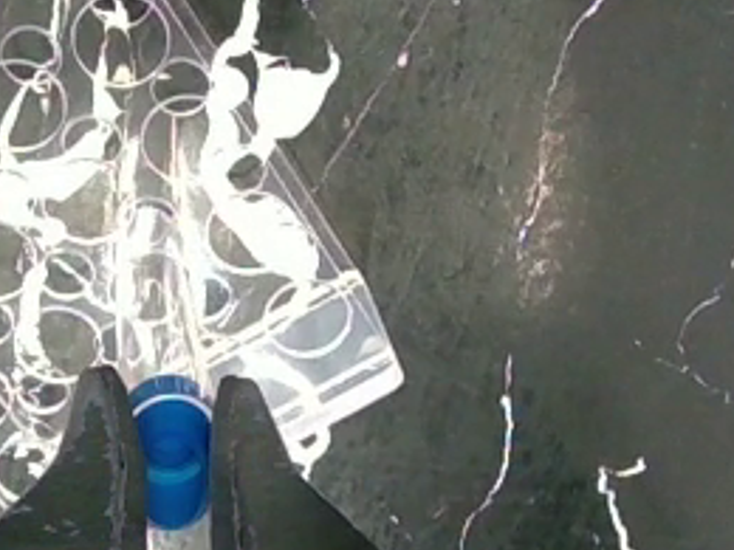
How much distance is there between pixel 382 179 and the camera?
215 millimetres

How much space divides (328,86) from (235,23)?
0.069 feet

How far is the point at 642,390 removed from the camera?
25.0cm

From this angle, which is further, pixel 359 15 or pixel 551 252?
pixel 551 252

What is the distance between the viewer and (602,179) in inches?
8.82

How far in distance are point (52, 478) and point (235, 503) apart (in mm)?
19

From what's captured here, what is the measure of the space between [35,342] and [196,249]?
0.038 meters

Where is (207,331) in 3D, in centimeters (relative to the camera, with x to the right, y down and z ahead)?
(-3.2, 1.1, 22.2)

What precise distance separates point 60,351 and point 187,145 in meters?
0.051

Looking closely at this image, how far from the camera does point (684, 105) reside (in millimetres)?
220

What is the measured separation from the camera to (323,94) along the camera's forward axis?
20.5 centimetres

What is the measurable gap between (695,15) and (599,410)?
0.283 ft

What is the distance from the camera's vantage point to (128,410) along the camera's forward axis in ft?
0.421

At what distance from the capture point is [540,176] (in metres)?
0.221

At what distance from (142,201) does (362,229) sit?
4.3 centimetres

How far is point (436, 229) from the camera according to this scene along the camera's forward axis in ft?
0.729

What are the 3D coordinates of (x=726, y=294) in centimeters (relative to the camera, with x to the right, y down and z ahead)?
(7.3, 0.4, 24.2)

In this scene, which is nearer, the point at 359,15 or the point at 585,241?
the point at 359,15

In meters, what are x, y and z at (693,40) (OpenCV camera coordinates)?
(0.059, -0.043, 0.214)

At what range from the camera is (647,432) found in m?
0.255
